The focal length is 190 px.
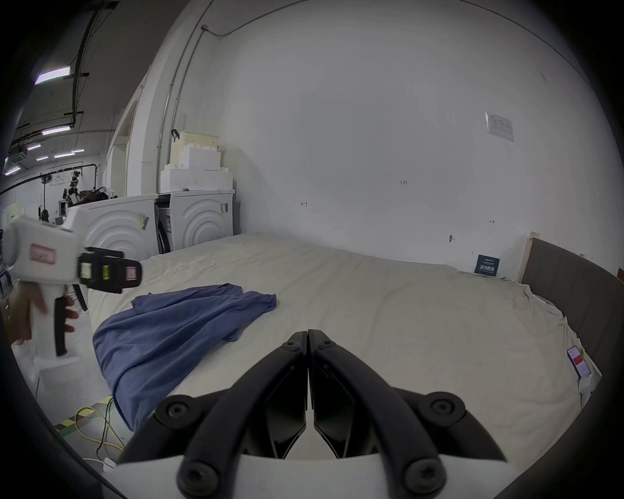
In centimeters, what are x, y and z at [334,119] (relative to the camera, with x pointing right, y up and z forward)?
(14.8, 86.4, 105.0)

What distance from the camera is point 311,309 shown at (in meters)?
0.51

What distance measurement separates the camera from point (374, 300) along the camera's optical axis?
22.50 inches

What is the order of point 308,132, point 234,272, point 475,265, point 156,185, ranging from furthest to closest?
point 156,185, point 308,132, point 475,265, point 234,272

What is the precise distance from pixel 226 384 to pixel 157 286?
0.48m

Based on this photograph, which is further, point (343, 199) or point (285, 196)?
point (285, 196)

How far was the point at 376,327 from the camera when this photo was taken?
44.0 cm

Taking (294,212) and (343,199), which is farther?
(294,212)

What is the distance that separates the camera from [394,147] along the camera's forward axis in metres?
0.95

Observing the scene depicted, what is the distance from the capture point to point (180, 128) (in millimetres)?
1420

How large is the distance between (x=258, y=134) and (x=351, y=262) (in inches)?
49.08

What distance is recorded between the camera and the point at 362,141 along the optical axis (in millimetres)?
1017

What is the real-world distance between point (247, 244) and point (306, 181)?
1.909 feet

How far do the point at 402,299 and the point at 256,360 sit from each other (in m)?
0.49

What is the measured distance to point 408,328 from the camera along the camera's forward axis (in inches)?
16.90

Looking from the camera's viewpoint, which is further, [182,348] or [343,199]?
[343,199]

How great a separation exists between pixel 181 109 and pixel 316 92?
5.049 ft

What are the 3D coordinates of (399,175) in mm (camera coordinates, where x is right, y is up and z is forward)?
(517, 438, 978)

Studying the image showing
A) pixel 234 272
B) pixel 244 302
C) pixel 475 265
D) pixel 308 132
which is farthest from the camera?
pixel 308 132

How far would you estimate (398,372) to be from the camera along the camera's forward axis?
29.8cm

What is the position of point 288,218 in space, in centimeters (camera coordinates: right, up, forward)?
(-17.4, 23.0, 136.4)

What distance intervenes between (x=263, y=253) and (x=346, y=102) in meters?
1.10

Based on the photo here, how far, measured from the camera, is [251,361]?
1.042ft
